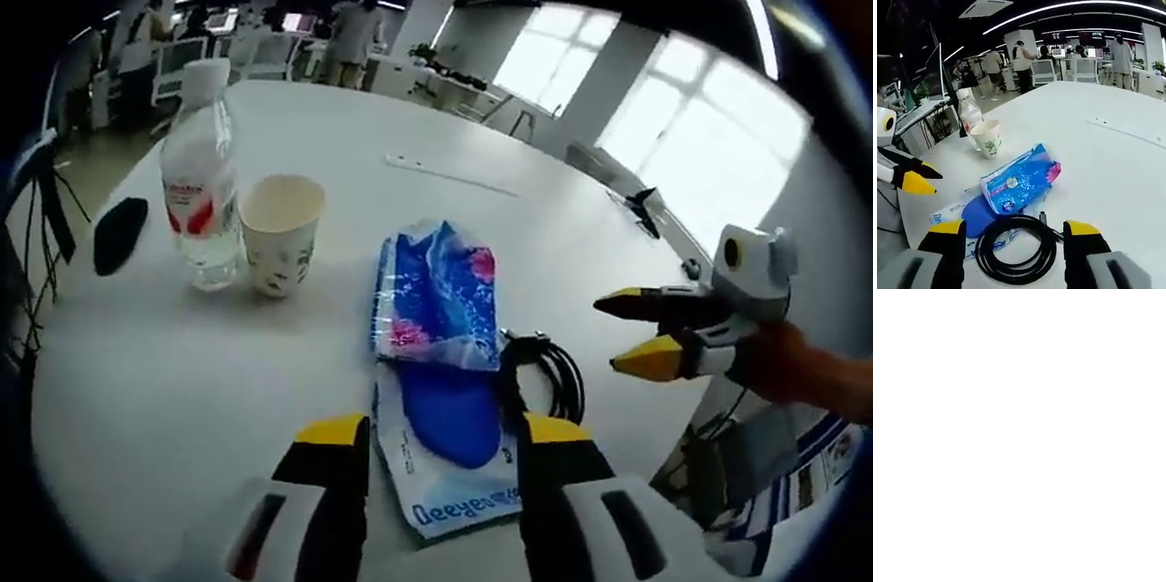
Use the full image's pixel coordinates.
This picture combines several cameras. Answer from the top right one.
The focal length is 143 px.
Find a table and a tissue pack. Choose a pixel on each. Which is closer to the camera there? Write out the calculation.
Table: pixel (1126, 188), depth ≈ 19.6 cm
Tissue pack: pixel (1018, 177), depth ≈ 24.4 cm
Compare the depths: 19.6 < 24.4
Closer: table
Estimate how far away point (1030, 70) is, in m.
2.647
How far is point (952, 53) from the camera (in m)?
3.823
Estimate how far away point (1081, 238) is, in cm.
7.0
